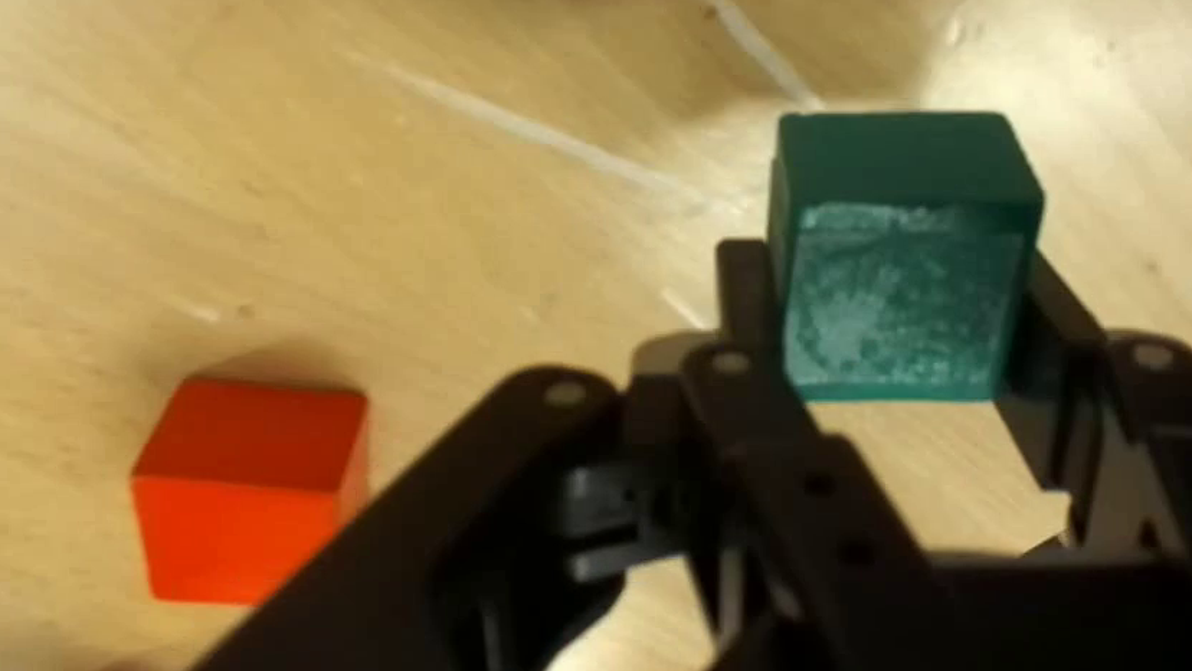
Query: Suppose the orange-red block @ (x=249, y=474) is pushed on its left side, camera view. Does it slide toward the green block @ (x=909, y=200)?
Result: yes
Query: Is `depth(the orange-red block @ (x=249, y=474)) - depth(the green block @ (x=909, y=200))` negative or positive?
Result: positive
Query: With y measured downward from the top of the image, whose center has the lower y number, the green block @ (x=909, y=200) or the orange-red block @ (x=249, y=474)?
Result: the green block
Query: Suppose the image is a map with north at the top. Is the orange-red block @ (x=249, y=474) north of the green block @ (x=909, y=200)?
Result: no
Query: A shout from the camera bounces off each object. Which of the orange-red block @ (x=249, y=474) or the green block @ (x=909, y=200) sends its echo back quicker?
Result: the green block
